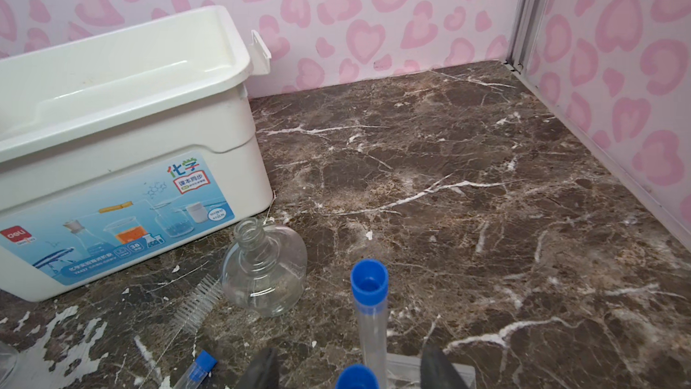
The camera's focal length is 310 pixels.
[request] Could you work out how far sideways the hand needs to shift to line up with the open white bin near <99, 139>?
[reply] Left: 19.3 cm
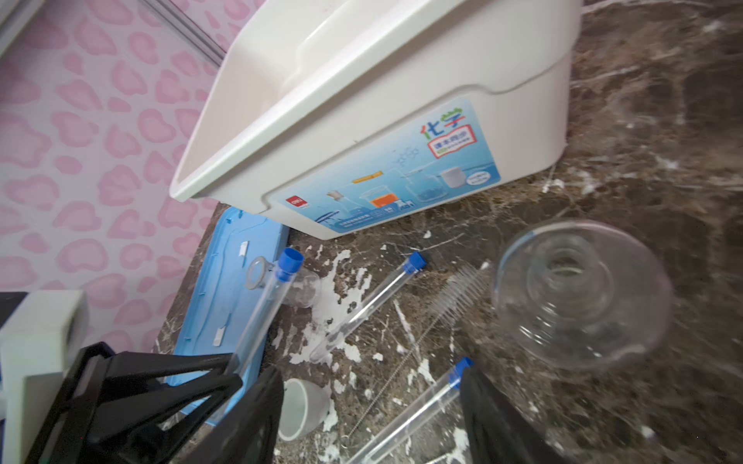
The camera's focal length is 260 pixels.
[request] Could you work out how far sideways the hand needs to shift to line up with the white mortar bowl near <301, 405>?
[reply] Left: 6.3 cm
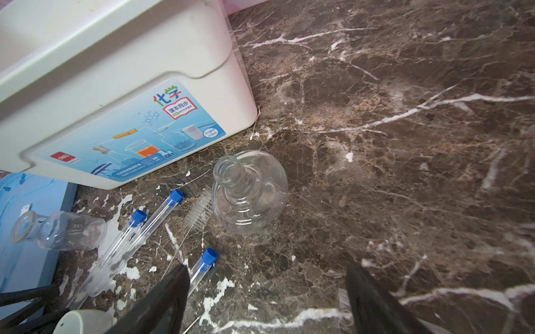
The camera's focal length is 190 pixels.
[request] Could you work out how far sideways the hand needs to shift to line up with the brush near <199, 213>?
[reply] Left: 8.1 cm
